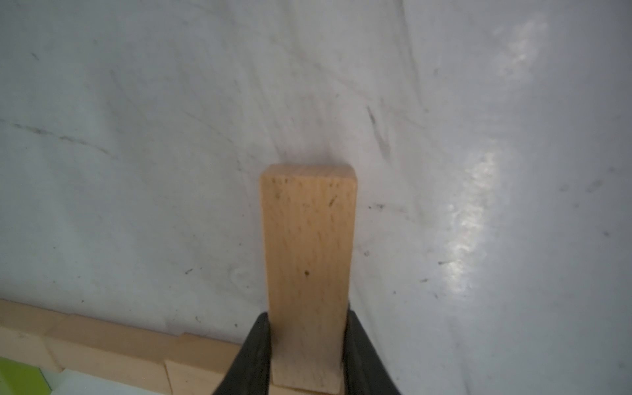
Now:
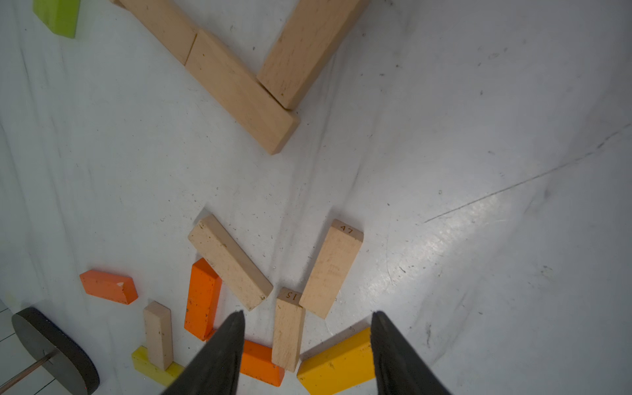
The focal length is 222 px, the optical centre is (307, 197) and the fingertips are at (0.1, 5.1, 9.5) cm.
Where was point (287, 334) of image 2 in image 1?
out of view
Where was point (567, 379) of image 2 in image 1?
out of view
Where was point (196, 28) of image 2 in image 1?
[160, 360]
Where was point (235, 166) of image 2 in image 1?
out of view
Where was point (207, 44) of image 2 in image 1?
[184, 371]
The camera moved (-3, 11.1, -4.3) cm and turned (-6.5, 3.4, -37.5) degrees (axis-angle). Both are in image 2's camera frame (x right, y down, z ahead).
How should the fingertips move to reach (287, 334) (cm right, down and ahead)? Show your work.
Match in image 1: out of view, so can't triangulate
Estimated depth ≈ 19.8 cm
Right of the camera ≈ -1.8 cm
Down from the camera ≈ 11.4 cm
From the fingertips = (right, down, depth) - fingertips = (-1.8, 11.4, 19.8) - (0.1, 5.1, 9.5) = (-1.9, 6.3, 10.3) cm
Is that point where the fingertips would close? no
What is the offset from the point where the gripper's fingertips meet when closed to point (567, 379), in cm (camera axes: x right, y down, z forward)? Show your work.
Match in image 1: out of view, so can't triangulate
Estimated depth ≈ 14.2 cm
Right of the camera ≈ 16.7 cm
Down from the camera ≈ 10.9 cm
From the fingertips = (right, down, depth) - fingertips = (16.7, 10.9, 14.2) - (0.1, 5.1, 9.5) = (16.6, 5.8, 4.7) cm
Is that point where the fingertips would close? no
